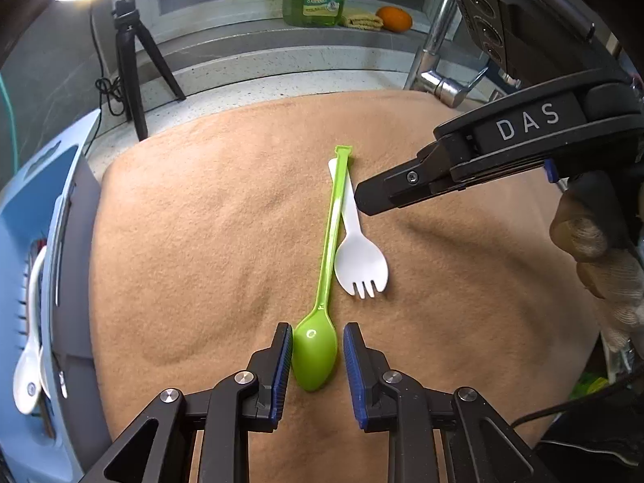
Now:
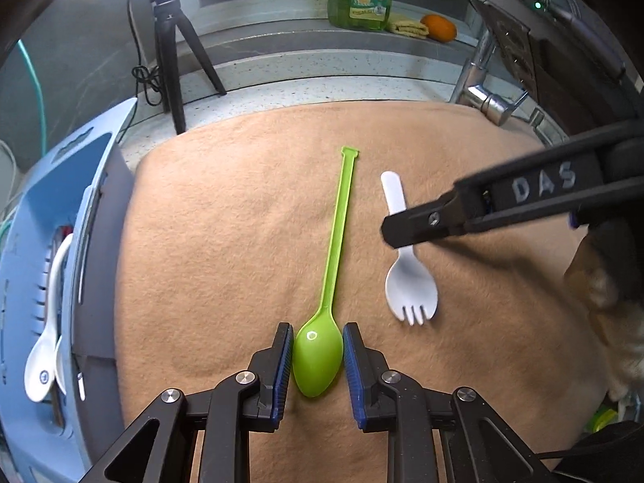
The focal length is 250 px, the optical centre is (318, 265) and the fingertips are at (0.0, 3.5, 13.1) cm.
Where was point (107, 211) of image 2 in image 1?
[77, 220]
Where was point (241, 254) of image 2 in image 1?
[199, 246]
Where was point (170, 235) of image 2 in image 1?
[135, 236]
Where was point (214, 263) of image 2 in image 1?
[175, 257]
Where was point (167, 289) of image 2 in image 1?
[134, 286]
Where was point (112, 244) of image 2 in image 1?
[83, 250]
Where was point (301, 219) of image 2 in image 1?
[252, 209]
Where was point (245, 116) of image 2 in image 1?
[201, 119]
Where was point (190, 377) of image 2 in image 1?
[160, 366]
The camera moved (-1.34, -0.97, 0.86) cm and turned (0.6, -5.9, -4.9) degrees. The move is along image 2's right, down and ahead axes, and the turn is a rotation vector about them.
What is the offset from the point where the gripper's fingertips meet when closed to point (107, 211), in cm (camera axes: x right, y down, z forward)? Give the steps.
Same point in image 1: (77, 220)
Lens distortion: too large to triangulate
Estimated depth ≈ 13.3 cm
Right of the camera ≈ -15.7 cm
Down from the camera ≈ -4.0 cm
Offset = (right, down, depth) − fingertips = (-15.7, -4.0, 13.3) − (0.0, 3.5, 13.1) = (-15.7, -7.5, 0.2) cm
If I closed now, would that point be between the fingertips? no
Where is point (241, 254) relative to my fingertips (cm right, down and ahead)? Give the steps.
Same point in image 1: (199, 246)
Lens distortion: too large to triangulate
Estimated depth ≈ 14.6 cm
Right of the camera = (x − centre x) × depth ÷ focal length = (241 − 318) × 14.6 ÷ 250 = -4.5 cm
Down from the camera = (y − centre y) × depth ÷ focal length = (254 − 265) × 14.6 ÷ 250 = -0.6 cm
Offset = (right, down, depth) − fingertips = (-4.5, -0.6, 14.6) − (0.0, 3.5, 13.1) = (-4.5, -4.1, 1.5) cm
If I closed now, would that point be between the fingertips? no
